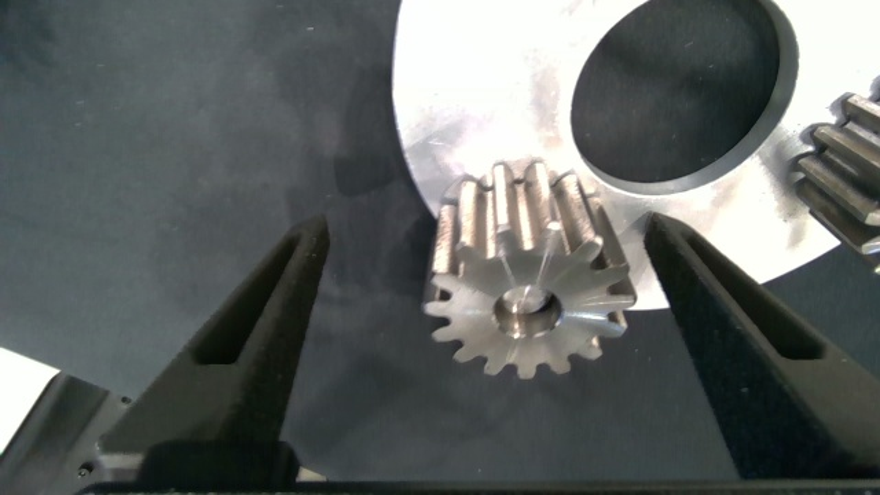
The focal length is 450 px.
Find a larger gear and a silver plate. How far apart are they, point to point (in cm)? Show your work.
Larger gear: pixel (554, 267), depth ≈ 9.7 cm
Silver plate: pixel (490, 54), depth ≈ 10.4 cm
Difference across the image ≈ 5.1 cm
Depth difference = 10.4 − 9.7 = 0.7 cm
Straight-line distance = √(difference across the image² + depth difference²) = √(5.1² + 0.7²) = 5.1 cm
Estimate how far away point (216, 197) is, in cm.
14.2
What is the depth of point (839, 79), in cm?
10.1
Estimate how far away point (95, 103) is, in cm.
12.6
